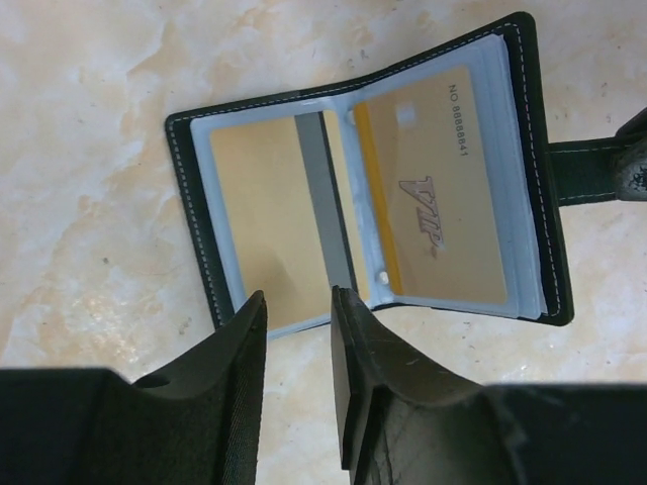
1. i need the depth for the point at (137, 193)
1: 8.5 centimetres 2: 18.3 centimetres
2
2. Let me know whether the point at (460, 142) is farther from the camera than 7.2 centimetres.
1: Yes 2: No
1
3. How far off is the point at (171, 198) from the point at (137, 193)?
1.4 centimetres
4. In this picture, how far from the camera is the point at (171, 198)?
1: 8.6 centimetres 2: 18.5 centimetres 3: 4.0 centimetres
2
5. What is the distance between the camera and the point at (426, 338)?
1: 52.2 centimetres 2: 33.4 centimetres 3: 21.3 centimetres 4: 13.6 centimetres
3
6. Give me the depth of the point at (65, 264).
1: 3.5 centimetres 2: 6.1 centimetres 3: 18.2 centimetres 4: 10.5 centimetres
3
